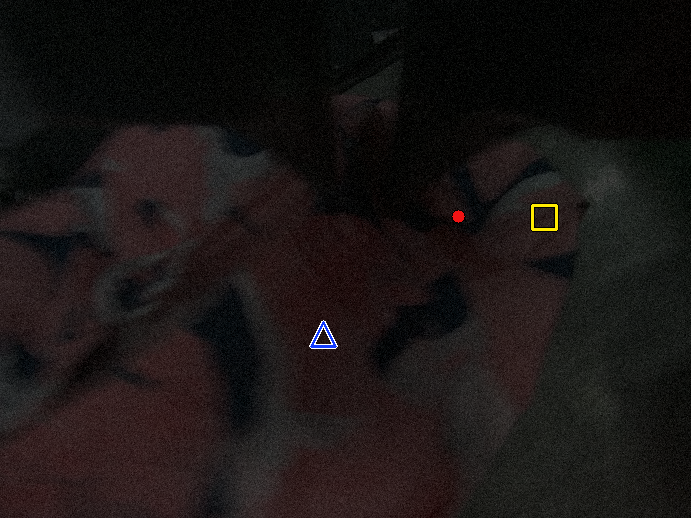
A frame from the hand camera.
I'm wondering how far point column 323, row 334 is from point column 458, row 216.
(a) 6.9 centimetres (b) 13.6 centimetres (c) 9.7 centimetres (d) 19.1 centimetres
a
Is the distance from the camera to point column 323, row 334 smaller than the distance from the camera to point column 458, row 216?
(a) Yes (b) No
a
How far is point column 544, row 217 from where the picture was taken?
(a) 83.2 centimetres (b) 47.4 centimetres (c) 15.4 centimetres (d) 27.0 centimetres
c
